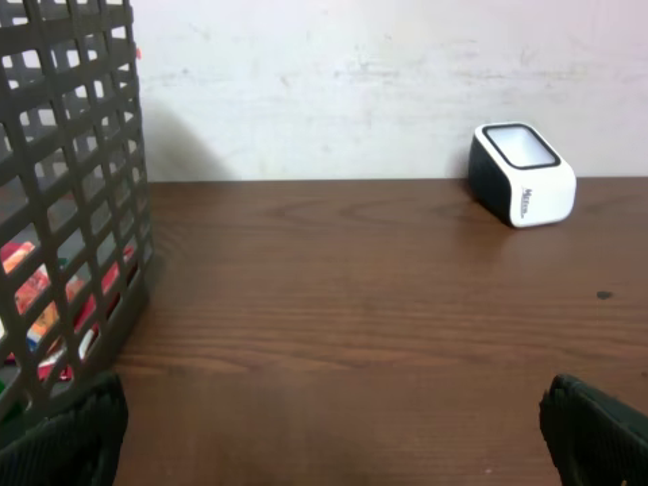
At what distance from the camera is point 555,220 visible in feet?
1.67

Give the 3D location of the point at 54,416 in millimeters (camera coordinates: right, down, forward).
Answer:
(-46, 30, 75)

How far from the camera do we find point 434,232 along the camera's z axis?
19.22 inches

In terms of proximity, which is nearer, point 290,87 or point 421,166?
point 290,87

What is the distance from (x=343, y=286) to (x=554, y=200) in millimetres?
275

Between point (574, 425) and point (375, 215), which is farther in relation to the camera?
point (375, 215)

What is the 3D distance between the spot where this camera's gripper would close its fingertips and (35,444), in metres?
0.05

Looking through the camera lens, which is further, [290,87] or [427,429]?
[290,87]

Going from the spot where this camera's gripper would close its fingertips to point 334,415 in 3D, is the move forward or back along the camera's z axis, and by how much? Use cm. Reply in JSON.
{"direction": "forward", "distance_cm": 19.1}

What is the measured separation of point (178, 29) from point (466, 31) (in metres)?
0.35

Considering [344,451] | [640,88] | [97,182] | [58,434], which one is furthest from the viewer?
[640,88]

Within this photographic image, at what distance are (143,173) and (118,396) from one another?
31.1cm

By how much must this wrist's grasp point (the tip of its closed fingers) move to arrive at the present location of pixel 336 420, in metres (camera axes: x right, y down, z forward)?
(0.008, 0.081, 0.187)

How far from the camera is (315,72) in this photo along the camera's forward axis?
1.839ft

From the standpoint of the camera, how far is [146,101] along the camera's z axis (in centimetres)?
57.6

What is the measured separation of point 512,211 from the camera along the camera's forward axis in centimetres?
49.0

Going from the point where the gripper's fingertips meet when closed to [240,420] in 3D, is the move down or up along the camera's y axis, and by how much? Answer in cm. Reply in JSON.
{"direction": "down", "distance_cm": 8.1}

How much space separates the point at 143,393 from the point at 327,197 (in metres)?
0.34

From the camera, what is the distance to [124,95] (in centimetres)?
31.4

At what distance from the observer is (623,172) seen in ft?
2.07

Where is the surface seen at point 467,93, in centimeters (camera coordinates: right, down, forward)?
(19.0, -19.7, 57.4)

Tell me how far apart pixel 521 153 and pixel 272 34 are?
0.33 metres

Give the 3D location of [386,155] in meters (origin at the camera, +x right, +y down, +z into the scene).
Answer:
(0.089, -0.123, 0.617)

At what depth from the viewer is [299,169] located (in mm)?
625

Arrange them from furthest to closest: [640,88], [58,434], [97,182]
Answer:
1. [640,88]
2. [97,182]
3. [58,434]

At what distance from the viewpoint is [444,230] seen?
494 millimetres

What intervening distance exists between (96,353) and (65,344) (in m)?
0.05
